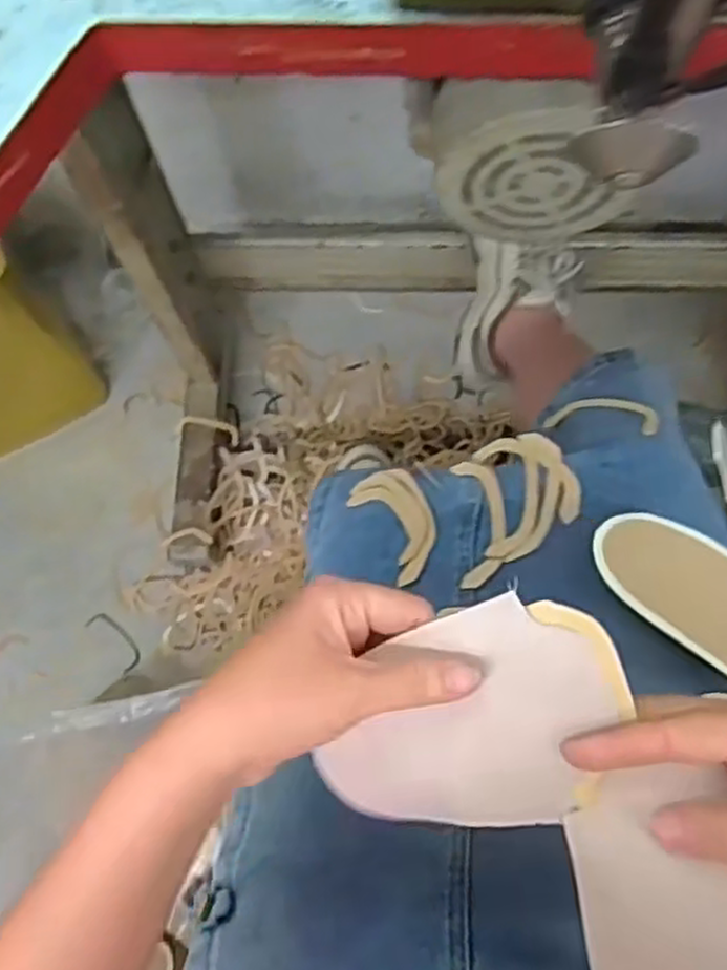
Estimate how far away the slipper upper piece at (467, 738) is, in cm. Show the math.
Endpoints: (313, 759), (631, 699)
True size ~ 13.1 cm
Apparent size = sqrt((631 - 313)**2 + (759 - 699)**2) = 324 px
Focal length ~ 820 px
Distance from the camera = focal length * true size / apparent size = 820 * 13.1 / 324 = 33.2 cm
